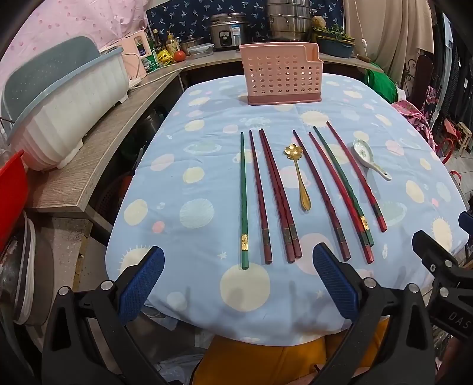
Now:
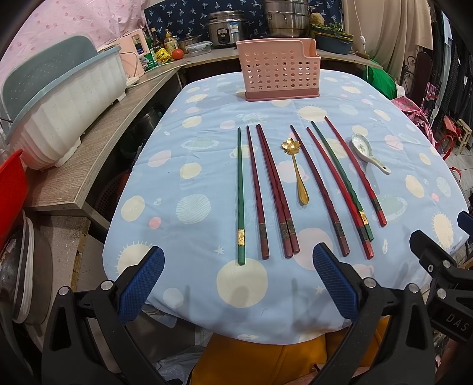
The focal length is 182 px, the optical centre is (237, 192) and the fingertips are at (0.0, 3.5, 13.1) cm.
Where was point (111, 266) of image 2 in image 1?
[114, 269]
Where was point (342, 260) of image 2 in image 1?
[342, 261]
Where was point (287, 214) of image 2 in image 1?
[289, 219]
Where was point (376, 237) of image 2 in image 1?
[376, 242]
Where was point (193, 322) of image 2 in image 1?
[193, 323]
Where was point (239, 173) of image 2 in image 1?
[242, 178]
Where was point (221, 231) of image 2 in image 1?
[224, 236]
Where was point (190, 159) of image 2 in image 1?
[193, 163]
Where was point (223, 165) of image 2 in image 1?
[226, 170]
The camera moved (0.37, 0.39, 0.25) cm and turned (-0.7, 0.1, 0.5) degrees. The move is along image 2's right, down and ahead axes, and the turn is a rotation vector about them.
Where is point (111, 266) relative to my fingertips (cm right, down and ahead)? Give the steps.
In image 1: (114, 269)
Lens distortion: too large to triangulate
Depth ≈ 19.5 cm
Right of the camera ≈ -17.6 cm
Down from the camera ≈ 10.4 cm
From the fingertips = (right, down, depth) - fingertips = (-17.6, 10.4, 19.5) - (0.0, 3.5, 13.1) = (-17.6, 6.9, 6.4) cm
If I closed now, would that point be between the fingertips? no
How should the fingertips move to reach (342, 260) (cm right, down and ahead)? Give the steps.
In image 1: (342, 261)
Lens distortion: too large to triangulate
Depth ≈ 16.0 cm
Right of the camera ≈ 11.2 cm
Down from the camera ≈ 7.3 cm
From the fingertips = (right, down, depth) - fingertips = (11.2, 7.3, 16.0) - (0.0, 3.5, 13.1) = (11.2, 3.8, 2.9) cm
If I closed now, would that point be between the fingertips? no
